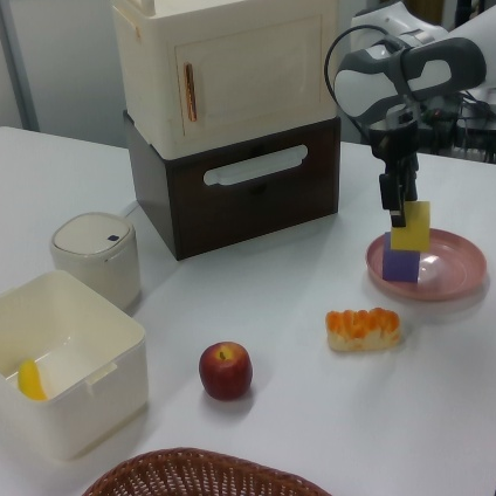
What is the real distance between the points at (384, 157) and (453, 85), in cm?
30.8
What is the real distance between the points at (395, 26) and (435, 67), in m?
0.199
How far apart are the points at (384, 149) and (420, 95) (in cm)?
25.3
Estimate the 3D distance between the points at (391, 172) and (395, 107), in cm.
17.5
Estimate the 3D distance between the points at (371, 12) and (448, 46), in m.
0.241
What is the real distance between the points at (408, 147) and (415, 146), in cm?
1.5
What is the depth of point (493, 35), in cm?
77.2
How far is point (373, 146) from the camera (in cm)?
113.4
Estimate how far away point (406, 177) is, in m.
1.131
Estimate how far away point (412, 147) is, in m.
1.109
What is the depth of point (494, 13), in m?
0.778
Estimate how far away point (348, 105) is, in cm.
97.3
